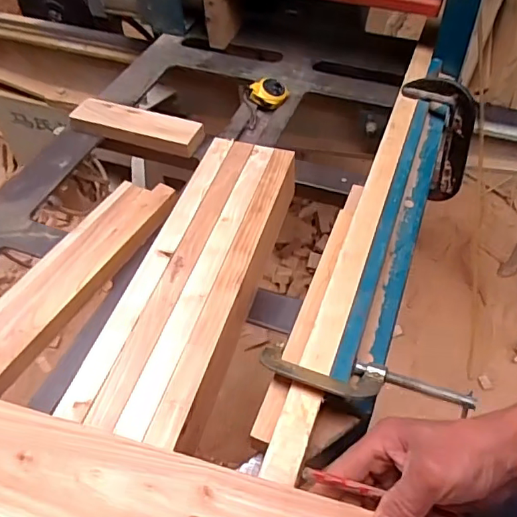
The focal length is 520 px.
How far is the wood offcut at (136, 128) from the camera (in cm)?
83.0
